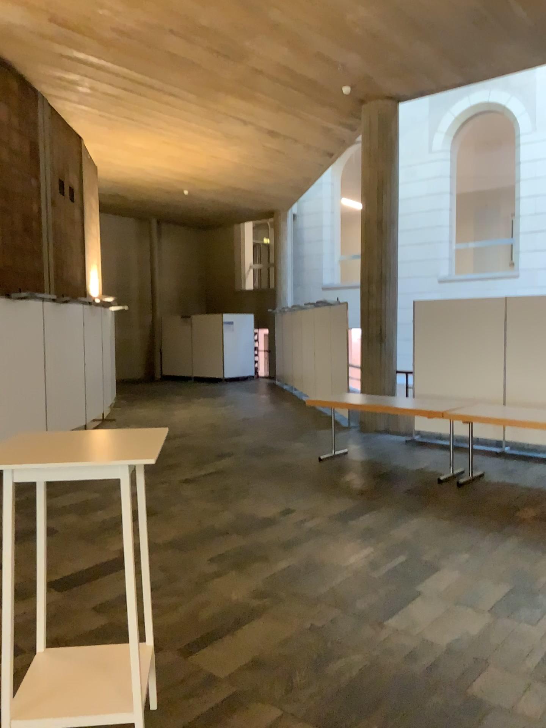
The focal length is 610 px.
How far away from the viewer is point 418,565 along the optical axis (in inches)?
156

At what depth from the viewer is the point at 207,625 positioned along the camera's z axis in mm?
3191

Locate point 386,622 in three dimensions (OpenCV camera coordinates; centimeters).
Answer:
(61, 142, 322)

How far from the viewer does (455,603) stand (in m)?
3.44

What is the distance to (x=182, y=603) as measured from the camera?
3.46m

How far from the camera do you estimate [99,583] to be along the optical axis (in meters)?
3.72

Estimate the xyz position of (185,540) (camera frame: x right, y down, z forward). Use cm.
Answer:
(-64, 135, 445)

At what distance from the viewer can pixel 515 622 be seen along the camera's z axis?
323cm

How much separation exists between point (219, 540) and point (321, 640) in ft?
4.99

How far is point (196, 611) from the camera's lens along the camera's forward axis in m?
3.35

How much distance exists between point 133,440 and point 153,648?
134cm

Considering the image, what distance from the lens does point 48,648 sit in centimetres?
272

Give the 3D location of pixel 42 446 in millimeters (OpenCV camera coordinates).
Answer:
(-812, 320, 2150)

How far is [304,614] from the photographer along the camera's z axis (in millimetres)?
3320
